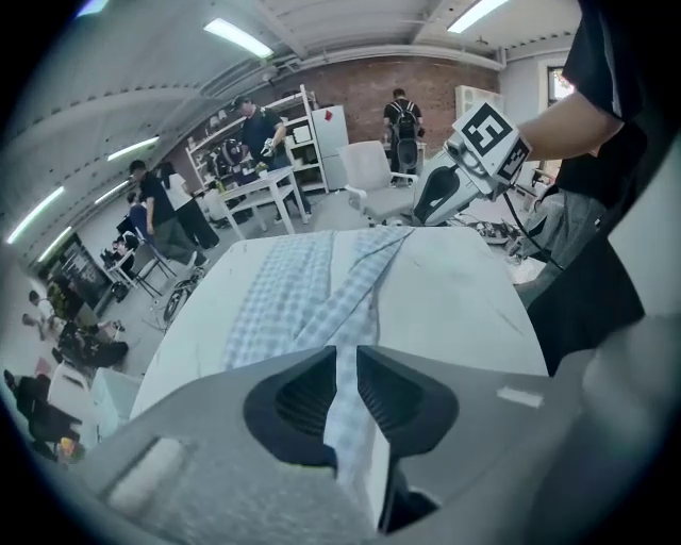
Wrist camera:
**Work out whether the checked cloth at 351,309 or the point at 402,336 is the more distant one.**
The more distant is the checked cloth at 351,309.

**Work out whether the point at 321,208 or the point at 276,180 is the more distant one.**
The more distant is the point at 321,208.

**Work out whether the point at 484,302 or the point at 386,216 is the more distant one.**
The more distant is the point at 386,216.

